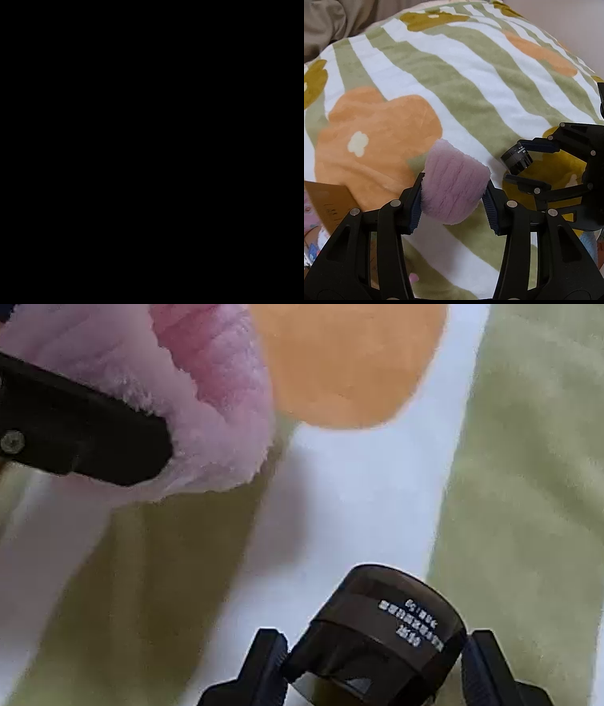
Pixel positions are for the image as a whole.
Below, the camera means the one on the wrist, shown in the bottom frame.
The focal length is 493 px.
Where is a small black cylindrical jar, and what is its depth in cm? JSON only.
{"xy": [378, 654], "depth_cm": 10.2}
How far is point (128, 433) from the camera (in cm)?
8.7
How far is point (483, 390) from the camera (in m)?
0.200
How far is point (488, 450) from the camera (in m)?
0.192
